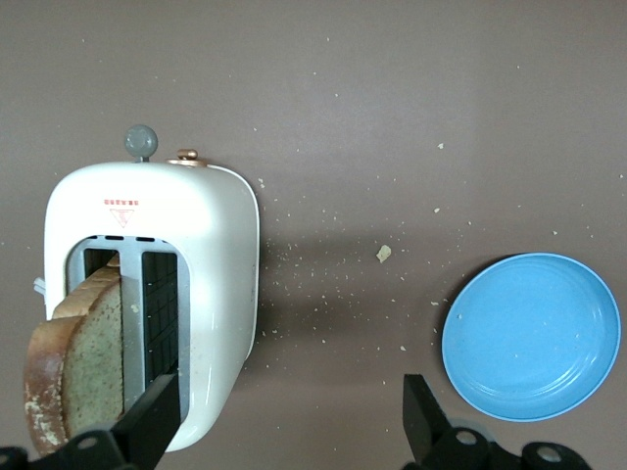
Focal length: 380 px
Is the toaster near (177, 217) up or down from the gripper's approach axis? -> up
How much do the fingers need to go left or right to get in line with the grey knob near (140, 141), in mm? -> 116 mm to the left
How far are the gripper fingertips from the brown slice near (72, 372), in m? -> about 0.139 m
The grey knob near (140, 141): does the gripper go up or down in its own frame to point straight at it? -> up
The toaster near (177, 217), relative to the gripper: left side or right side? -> left
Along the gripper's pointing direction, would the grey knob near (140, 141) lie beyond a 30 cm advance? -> no
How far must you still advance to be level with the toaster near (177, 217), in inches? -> about 3.9 in
